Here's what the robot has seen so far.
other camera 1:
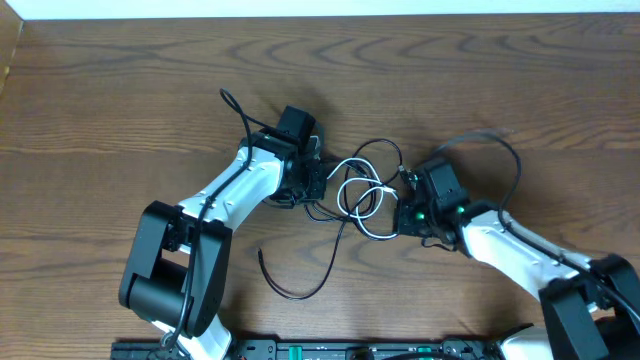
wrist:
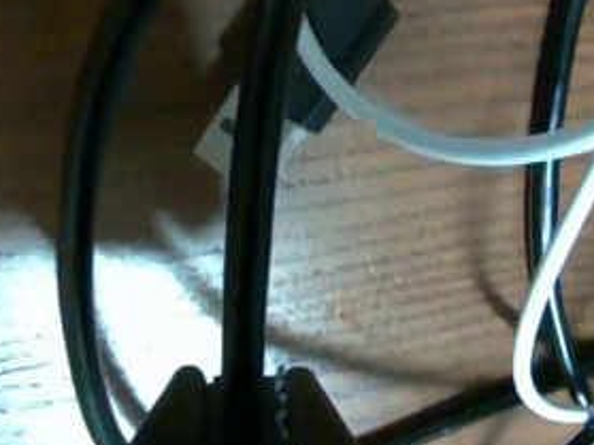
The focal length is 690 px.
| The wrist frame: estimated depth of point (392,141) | 11.2 centimeters. |
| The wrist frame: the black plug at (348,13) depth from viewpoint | 10.3 centimeters. |
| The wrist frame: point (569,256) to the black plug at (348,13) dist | 7.4 centimeters. |
